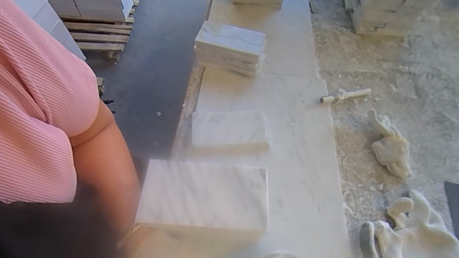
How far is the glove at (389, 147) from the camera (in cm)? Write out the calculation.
Edges: (369, 119), (411, 170)
Actual size ≈ 13.7 cm
Size in pixels = √((411 - 369)² + (170 - 119)²) = 66 px
Focal length ≈ 220 px
Distance = focal length × actual size / size in pixels = 220 × 13.7 / 66 = 45.7 cm
